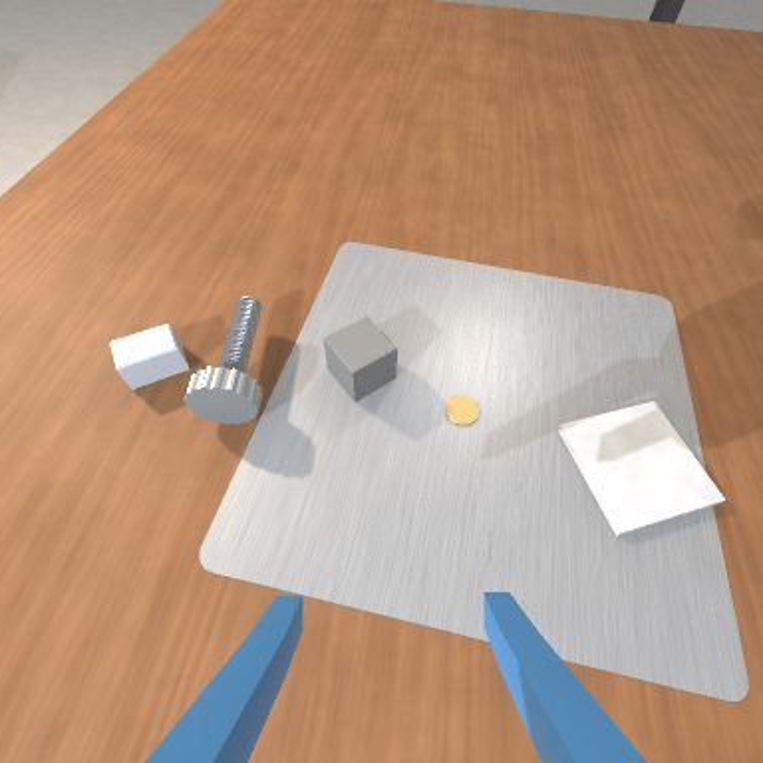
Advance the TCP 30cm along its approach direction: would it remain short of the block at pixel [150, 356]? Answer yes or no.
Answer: No
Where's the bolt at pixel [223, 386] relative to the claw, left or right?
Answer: The answer is left.
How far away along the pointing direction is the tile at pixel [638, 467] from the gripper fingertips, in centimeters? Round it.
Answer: 14cm ahead.
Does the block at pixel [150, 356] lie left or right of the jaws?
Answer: The answer is left.
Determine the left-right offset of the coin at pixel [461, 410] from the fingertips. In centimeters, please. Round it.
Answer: Maybe 5cm right.
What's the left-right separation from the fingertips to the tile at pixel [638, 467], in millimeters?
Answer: Looks like 170mm right.
